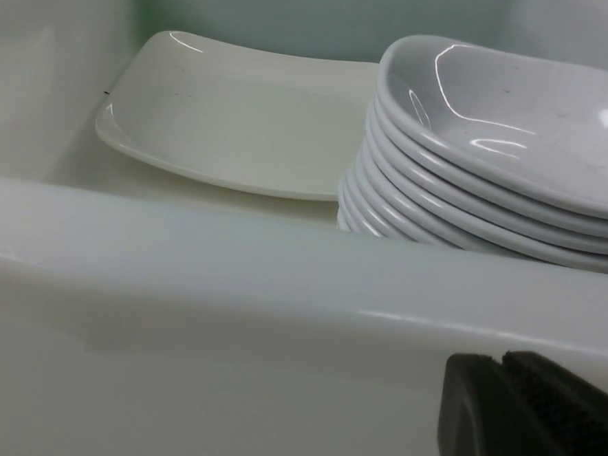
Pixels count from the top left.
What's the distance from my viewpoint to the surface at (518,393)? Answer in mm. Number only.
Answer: 103
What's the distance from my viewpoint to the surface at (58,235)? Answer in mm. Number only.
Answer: 122
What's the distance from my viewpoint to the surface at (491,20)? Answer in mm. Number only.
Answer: 577
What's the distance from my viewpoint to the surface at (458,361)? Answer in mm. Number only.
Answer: 113
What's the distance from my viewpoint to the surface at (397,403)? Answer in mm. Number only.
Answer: 138
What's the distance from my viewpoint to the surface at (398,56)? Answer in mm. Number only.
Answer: 262
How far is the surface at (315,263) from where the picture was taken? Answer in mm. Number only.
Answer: 126
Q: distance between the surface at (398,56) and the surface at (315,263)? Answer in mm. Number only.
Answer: 161
